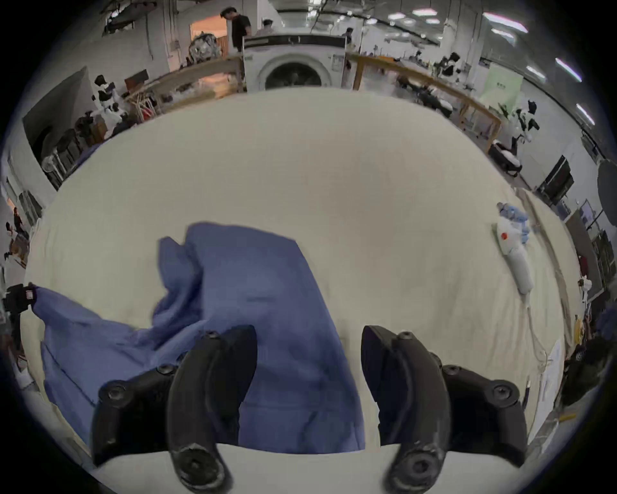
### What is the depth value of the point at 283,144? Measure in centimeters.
27.5 cm

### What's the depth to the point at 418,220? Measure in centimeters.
20.5 cm

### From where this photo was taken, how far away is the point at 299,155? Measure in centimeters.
25.9 cm

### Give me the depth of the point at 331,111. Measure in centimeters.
37.2 cm

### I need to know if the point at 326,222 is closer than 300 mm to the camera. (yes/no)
yes

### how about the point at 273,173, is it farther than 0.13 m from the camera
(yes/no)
yes

